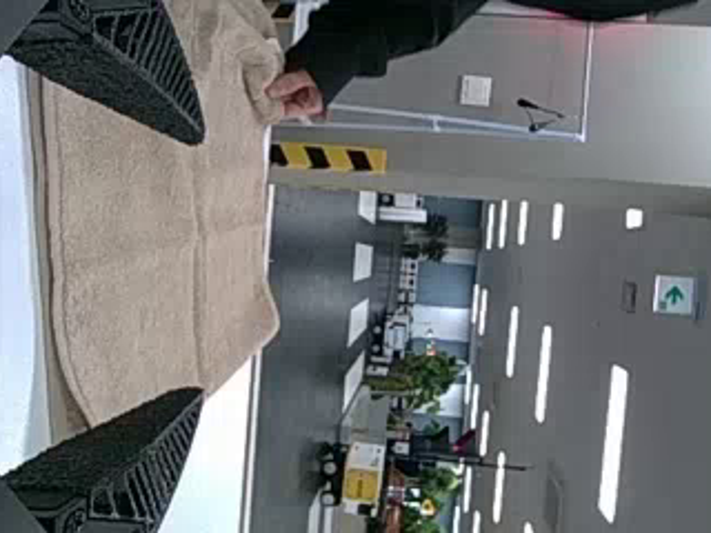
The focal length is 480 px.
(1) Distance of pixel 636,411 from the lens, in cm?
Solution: roughly 350.3 cm
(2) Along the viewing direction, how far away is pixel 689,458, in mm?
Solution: roughly 2751 mm
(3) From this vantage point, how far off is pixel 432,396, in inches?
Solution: roughly 264.5 in
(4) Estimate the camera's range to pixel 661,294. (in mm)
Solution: roughly 2781 mm
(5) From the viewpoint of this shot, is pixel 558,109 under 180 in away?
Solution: yes
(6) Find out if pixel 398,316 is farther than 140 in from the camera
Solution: yes
